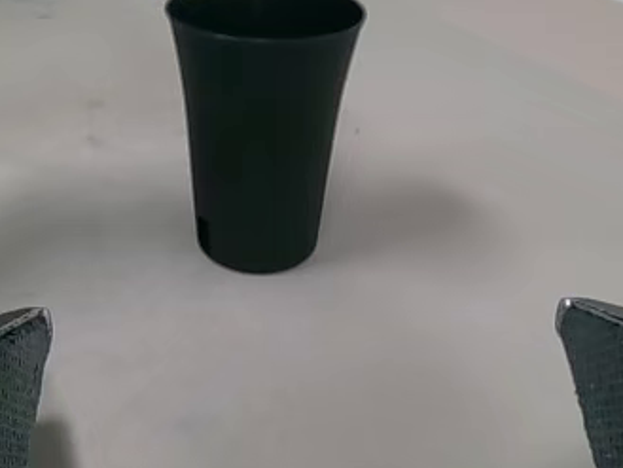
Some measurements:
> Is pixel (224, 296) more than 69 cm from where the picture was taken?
no
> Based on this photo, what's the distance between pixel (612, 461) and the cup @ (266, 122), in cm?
21.2 cm
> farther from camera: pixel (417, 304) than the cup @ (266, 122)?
yes
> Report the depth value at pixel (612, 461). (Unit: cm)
9.0 cm
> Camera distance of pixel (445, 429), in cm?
27.1 cm
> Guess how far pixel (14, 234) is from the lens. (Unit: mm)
350 mm
